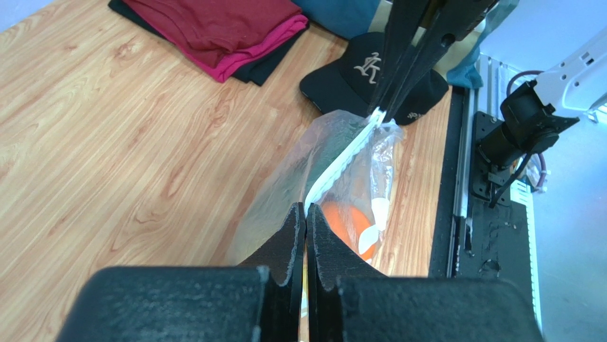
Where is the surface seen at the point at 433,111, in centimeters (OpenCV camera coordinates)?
(24.1, -11.9, 58.7)

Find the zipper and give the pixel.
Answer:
(342, 165)

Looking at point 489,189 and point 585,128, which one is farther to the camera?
point 585,128

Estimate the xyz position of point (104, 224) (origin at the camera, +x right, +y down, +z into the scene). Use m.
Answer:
(-0.238, 0.059, 0.358)

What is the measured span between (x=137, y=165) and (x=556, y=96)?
0.562 m

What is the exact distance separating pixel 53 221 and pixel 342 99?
1.372 ft

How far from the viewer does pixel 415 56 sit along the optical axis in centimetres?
20.9

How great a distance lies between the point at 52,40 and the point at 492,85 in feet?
2.704

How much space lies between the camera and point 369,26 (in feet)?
1.861

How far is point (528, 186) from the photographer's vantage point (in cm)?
54.1

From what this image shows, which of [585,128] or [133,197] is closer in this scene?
[133,197]

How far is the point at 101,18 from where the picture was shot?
20.04 inches

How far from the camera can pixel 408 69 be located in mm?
216

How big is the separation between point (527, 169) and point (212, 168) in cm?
55.0

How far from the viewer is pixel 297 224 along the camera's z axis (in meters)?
0.113

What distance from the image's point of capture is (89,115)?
1.379 ft

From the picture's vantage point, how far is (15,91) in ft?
1.351

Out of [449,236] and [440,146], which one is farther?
[440,146]
